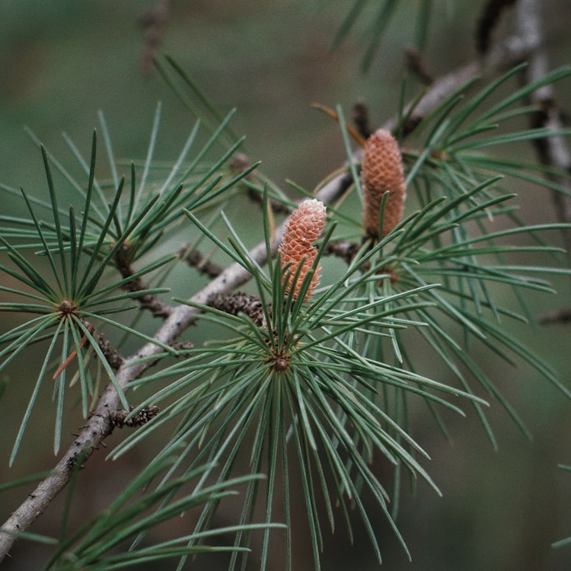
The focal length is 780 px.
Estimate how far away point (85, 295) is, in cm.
15.5
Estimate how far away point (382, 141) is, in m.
0.176
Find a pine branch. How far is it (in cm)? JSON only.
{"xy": [203, 295], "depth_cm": 17.2}
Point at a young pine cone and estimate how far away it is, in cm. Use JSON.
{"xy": [382, 183], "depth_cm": 17.6}
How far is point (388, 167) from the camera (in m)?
0.175
